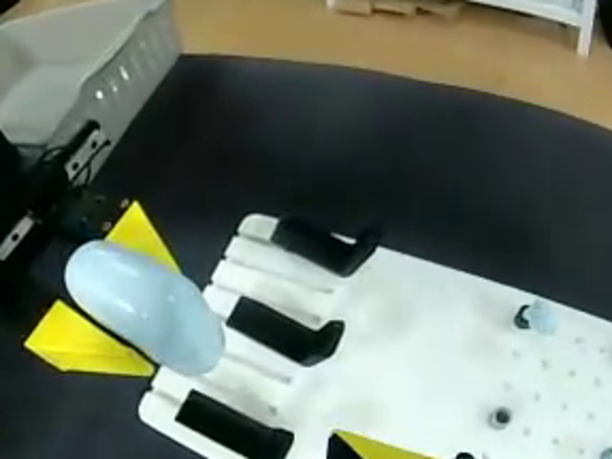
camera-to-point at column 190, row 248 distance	32 cm
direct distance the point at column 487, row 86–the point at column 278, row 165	136 cm
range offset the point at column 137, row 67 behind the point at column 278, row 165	6 cm
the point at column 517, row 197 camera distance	30 cm
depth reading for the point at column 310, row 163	35 cm
